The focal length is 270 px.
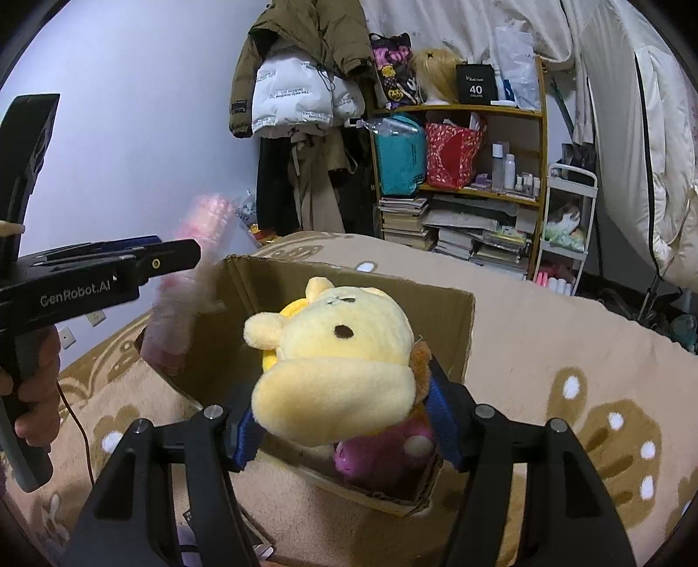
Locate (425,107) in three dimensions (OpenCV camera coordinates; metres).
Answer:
(0.289, -0.678, 0.806)

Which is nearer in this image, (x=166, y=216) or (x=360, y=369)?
(x=360, y=369)

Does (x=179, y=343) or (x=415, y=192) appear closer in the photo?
(x=179, y=343)

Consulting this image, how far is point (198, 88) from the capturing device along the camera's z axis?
83.6cm

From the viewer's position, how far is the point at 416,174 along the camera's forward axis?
0.952 metres

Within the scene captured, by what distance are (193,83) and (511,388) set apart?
147.8 centimetres

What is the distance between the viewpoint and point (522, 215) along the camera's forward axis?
0.851 metres

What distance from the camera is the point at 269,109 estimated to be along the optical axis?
0.718 metres

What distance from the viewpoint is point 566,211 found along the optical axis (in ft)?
2.377

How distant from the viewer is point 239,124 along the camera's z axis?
829 millimetres

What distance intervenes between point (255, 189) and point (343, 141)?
502 mm

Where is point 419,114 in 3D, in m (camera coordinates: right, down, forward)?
(0.279, -0.682, 0.865)

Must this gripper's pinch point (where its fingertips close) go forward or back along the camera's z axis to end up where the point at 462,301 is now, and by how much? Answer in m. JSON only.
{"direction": "forward", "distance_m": 0.052}

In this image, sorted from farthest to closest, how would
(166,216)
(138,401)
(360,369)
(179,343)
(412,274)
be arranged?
(166,216), (412,274), (138,401), (179,343), (360,369)

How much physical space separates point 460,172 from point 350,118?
466 mm

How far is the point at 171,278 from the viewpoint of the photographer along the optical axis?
15.7 cm

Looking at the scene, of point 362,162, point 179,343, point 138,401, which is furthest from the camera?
point 362,162

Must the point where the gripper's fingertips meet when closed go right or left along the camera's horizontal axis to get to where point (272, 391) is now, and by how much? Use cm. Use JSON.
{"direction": "left", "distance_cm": 2.2}

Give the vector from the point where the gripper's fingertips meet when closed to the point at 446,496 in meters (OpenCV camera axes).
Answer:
(0.076, 0.125, 0.025)

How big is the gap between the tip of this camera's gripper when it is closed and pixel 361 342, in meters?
0.044

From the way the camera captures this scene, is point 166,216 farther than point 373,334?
Yes

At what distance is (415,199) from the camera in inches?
40.51

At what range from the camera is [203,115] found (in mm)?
916

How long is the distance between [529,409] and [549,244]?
81.2 centimetres

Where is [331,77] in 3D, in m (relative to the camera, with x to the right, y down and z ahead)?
(-0.057, -0.748, 0.735)

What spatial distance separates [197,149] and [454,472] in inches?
53.40

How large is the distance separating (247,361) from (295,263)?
14.1 centimetres
